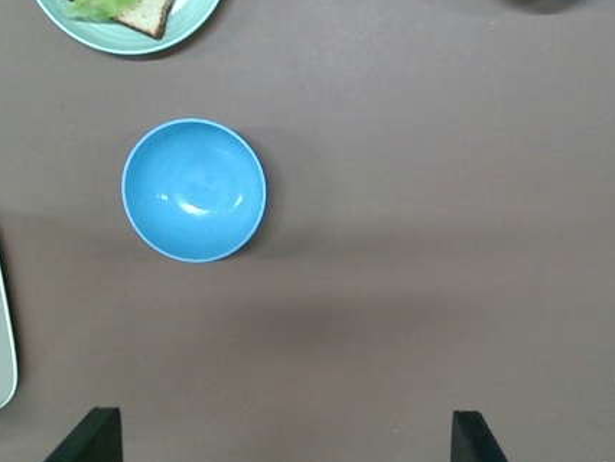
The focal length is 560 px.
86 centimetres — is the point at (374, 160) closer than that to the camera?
yes
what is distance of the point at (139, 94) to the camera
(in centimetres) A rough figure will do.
56 centimetres from the camera.
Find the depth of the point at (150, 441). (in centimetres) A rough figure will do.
I'd estimate 64 centimetres.
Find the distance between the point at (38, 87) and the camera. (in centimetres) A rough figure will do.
It's about 56 centimetres away.
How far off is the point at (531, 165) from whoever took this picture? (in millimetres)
553 millimetres or so.
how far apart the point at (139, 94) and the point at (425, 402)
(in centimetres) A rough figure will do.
Somewhere around 44 centimetres.
